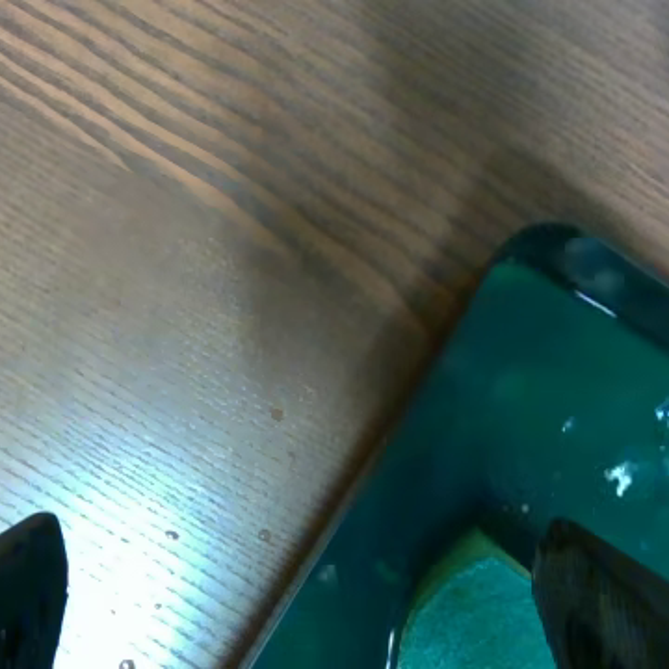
1. How far forward, along the gripper's axis, is the green tray near (632, 428) from the tips of the jaws?
(A) 268 mm
(B) 139 mm
B
2. For alignment with the green tray near (632, 428), would you move the gripper left or right?
(A) right
(B) left
A
